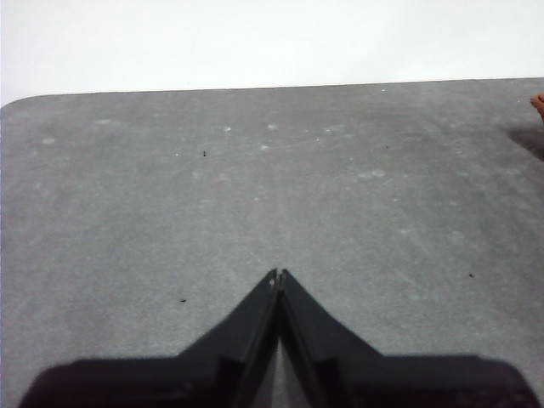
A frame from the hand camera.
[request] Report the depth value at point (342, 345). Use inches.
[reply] 3.2 inches
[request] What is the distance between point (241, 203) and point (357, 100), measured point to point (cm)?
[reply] 36.6 centimetres
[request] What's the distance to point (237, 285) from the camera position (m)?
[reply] 0.290 metres
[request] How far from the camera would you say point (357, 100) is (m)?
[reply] 0.657 metres
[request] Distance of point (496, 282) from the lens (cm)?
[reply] 29.1 centimetres
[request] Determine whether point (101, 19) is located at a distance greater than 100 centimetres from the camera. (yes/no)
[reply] no
